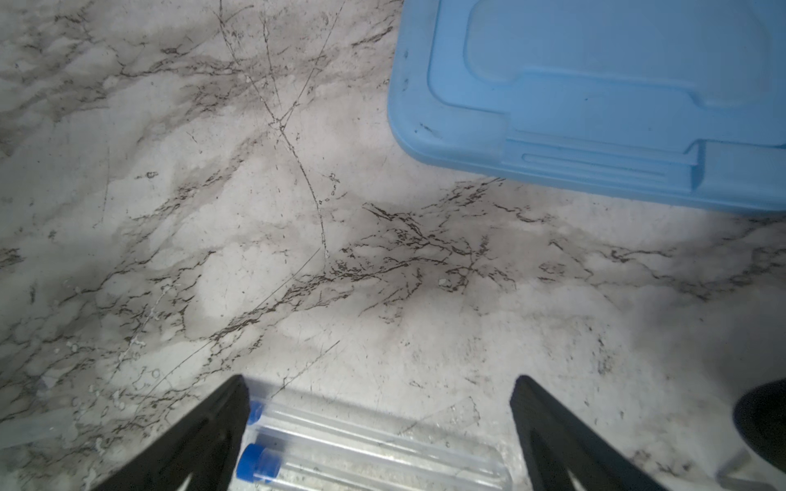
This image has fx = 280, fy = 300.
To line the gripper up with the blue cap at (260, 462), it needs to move 6.5cm left.
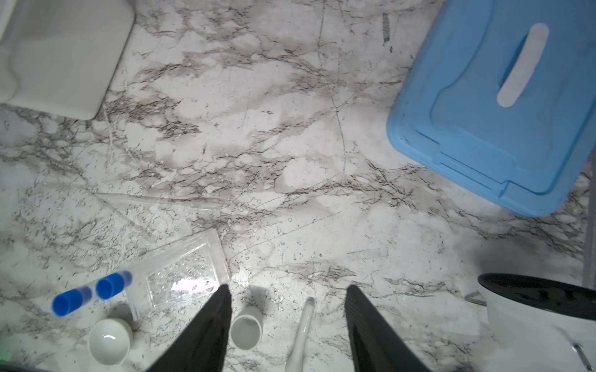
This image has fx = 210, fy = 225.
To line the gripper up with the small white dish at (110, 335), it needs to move 26.6cm left.
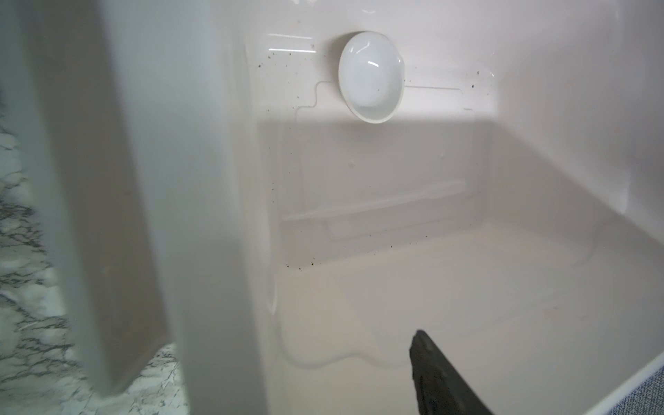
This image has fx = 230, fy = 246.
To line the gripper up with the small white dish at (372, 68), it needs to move 3.1cm right.
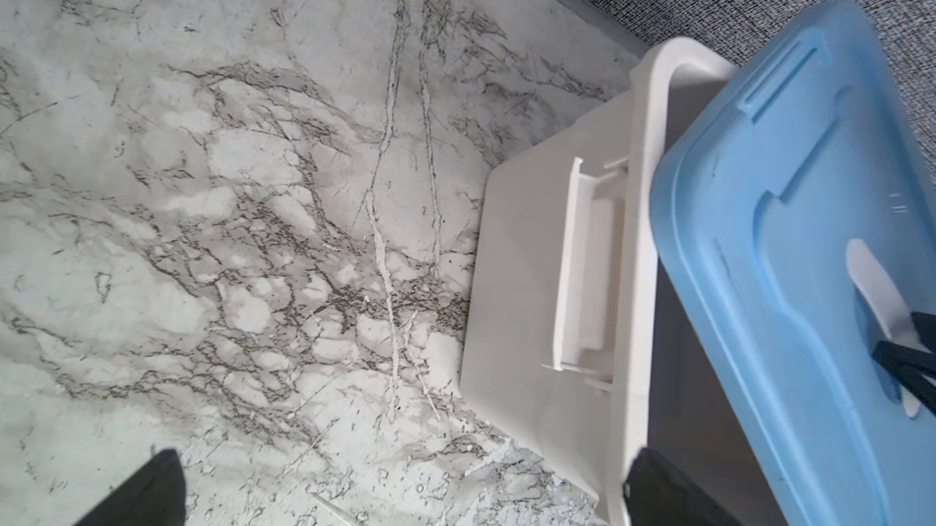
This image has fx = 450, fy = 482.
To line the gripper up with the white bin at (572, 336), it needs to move 8.4cm right.
